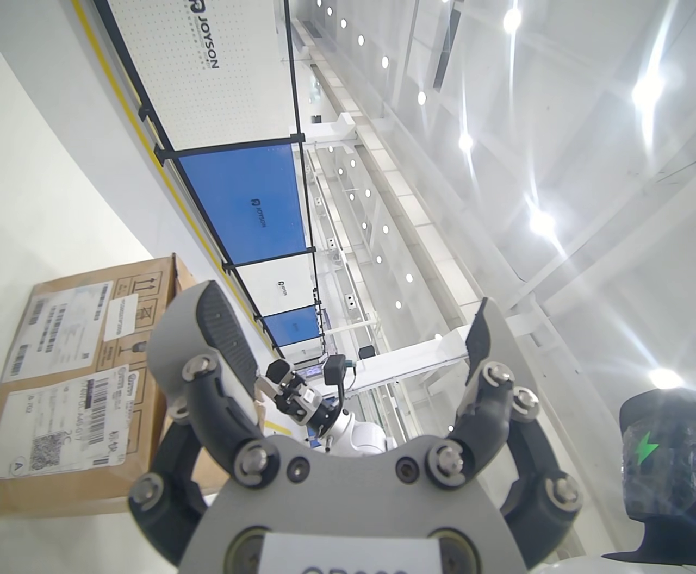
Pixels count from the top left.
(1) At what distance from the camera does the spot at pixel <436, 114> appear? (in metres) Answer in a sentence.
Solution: In camera coordinates, the spot at pixel <436, 114> has a depth of 5.1 meters.
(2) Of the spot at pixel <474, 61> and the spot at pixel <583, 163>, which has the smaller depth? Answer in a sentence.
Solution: In this photo, of the spot at pixel <474, 61> and the spot at pixel <583, 163>, the one closer to the camera is the spot at pixel <583, 163>.
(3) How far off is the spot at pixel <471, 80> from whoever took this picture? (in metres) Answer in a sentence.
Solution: Along the camera's viewing axis, the spot at pixel <471, 80> is 4.2 meters out.
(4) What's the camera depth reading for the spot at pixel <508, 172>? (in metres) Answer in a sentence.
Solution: Relative to the camera, the spot at pixel <508, 172> sits at a depth of 4.3 meters.
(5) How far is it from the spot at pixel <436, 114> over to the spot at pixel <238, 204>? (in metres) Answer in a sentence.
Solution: Taking depth into account, the spot at pixel <436, 114> and the spot at pixel <238, 204> are 4.6 meters apart.
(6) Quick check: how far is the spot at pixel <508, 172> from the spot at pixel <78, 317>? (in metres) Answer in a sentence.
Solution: The Euclidean distance from the spot at pixel <508, 172> to the spot at pixel <78, 317> measures 5.3 meters.
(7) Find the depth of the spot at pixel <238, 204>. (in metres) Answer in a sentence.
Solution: The distance from the camera to the spot at pixel <238, 204> is 2.6 meters.
